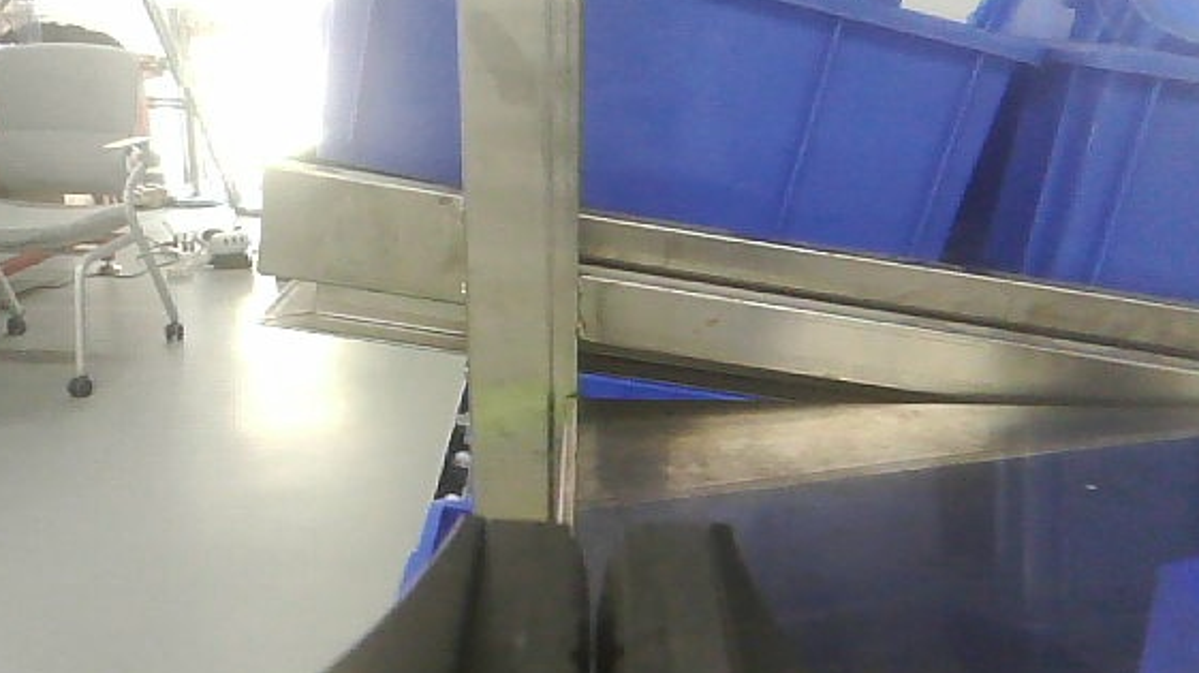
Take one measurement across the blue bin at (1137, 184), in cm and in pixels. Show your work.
Physical span ≈ 14.5 cm
Opposite edges: (1121, 287), (1158, 53)
Span in the image = √((1158 − 1121)² + (287 − 53)²) = 237 px
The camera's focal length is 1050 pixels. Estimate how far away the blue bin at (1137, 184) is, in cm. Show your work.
Depth = focal length × physical span / span in the image = 1050 × 14.5 / 237 = 64.2 cm
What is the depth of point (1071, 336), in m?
0.66
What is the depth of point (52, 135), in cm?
291.3
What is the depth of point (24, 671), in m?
1.48
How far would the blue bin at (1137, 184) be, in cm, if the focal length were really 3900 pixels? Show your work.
Depth = focal length × physical span / span in the image = 3900 × 14.5 / 237 = 238.6 cm
